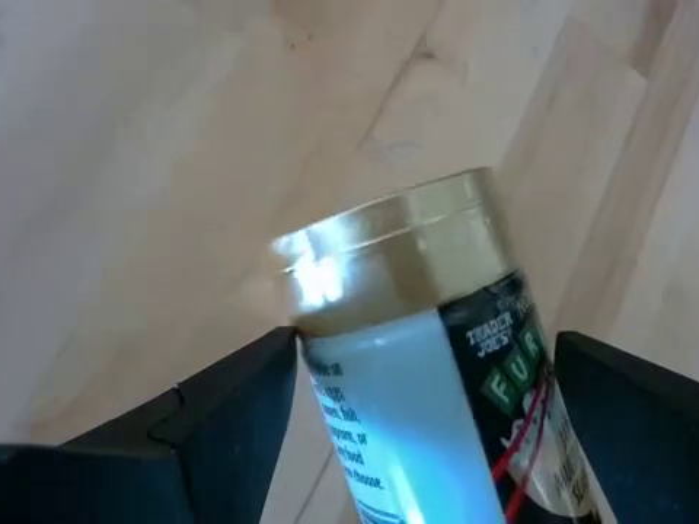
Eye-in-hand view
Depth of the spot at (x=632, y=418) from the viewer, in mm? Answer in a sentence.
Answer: Seen from the camera, the spot at (x=632, y=418) lies at a depth of 75 mm.
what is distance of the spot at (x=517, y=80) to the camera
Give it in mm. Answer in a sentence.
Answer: Looking through the camera, the spot at (x=517, y=80) is about 162 mm away.
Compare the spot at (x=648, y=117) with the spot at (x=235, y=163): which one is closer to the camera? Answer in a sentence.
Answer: Between the spot at (x=235, y=163) and the spot at (x=648, y=117), the nearer to the camera turns out to be the spot at (x=235, y=163).
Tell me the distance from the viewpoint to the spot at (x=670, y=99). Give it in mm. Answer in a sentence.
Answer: The spot at (x=670, y=99) has a depth from the camera of 180 mm.
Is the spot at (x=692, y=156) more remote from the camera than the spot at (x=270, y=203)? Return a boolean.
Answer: True
